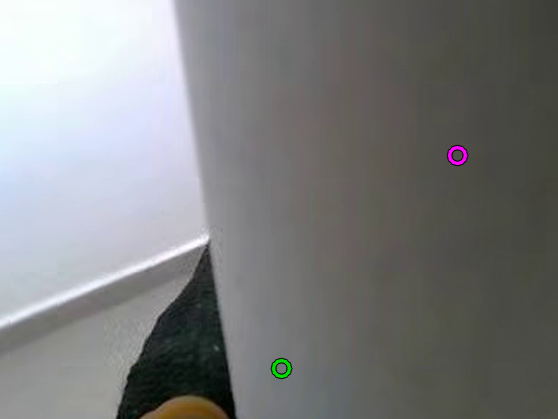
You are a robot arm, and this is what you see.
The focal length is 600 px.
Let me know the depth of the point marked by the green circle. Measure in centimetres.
6.5 centimetres
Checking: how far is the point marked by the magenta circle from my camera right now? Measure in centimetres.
5.1 centimetres
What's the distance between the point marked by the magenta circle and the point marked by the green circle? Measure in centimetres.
3.0 centimetres
